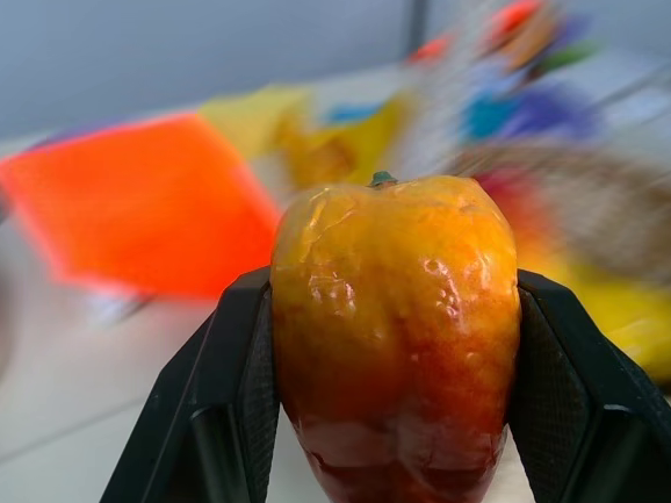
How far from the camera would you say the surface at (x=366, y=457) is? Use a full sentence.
Relative to the camera, the surface at (x=366, y=457) sits at a depth of 80 millimetres.
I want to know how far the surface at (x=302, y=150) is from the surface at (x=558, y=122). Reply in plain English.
Straight-line distance, the surface at (x=302, y=150) to the surface at (x=558, y=122): 232 millimetres.
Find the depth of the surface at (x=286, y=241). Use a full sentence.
The camera sees the surface at (x=286, y=241) at a depth of 81 millimetres.
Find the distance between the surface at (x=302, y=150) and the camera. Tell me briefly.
The depth at the surface at (x=302, y=150) is 382 millimetres.
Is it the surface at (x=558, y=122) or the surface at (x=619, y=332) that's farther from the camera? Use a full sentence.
In terms of distance to the camera, between the surface at (x=558, y=122) and the surface at (x=619, y=332) the larger belongs to the surface at (x=558, y=122).
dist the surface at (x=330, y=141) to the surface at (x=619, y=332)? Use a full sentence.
The segment joining the surface at (x=330, y=141) and the surface at (x=619, y=332) has a length of 269 millimetres.
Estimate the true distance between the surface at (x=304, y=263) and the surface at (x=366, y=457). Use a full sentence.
The surface at (x=304, y=263) and the surface at (x=366, y=457) sit about 36 millimetres from each other.
